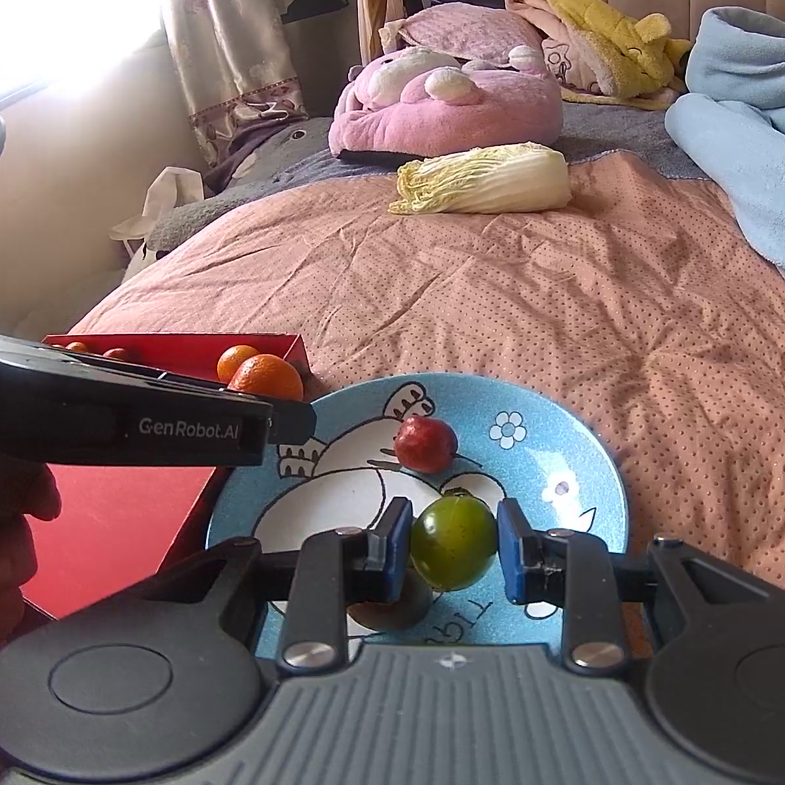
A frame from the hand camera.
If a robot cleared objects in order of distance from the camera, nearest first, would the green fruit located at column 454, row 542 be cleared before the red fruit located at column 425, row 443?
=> yes
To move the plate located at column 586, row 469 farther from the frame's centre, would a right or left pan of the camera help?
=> left
